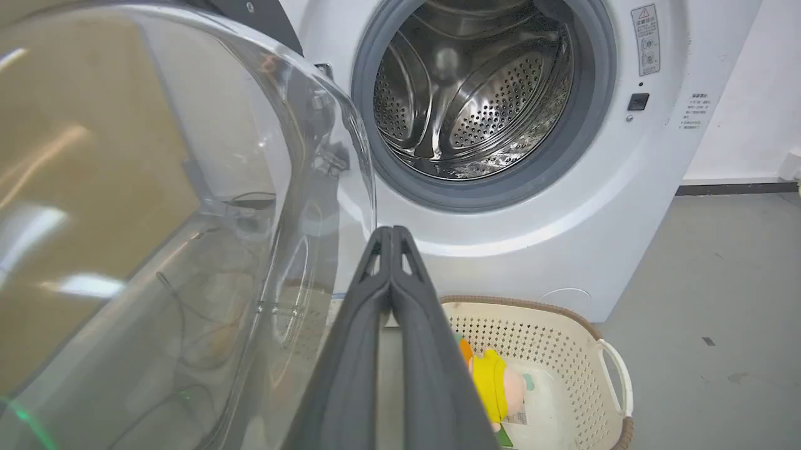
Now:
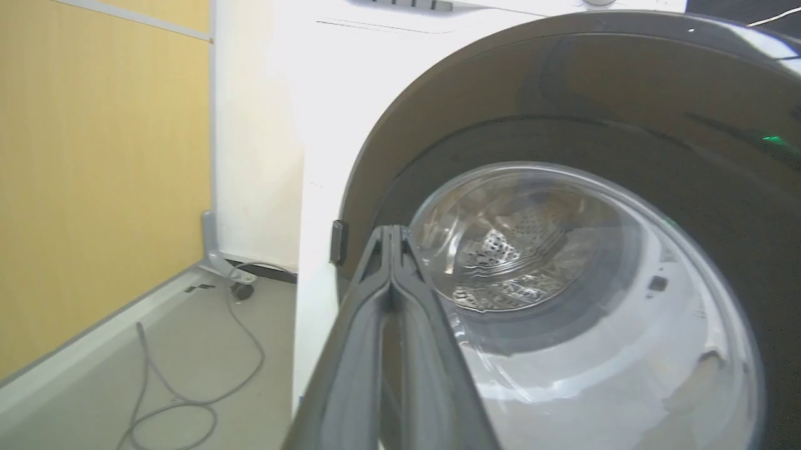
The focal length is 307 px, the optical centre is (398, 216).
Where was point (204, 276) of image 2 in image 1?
[208, 221]
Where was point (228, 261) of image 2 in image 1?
[225, 203]
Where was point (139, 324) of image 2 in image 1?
[160, 273]
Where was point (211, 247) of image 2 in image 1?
[204, 193]
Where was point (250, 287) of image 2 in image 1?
[253, 220]
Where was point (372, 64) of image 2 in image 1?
out of view
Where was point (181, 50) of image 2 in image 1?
out of view
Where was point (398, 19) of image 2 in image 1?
out of view
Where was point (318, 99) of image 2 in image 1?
out of view
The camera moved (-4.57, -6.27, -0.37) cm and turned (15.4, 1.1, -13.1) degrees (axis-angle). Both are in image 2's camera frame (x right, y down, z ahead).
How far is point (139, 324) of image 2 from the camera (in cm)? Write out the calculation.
Same point in image 1: (160, 273)
Lens distortion: too large to triangulate
Depth by eye ≈ 82.6 cm
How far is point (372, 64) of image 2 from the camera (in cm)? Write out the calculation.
Same point in image 1: out of view, so can't triangulate
Depth by eye ≈ 35.3 cm
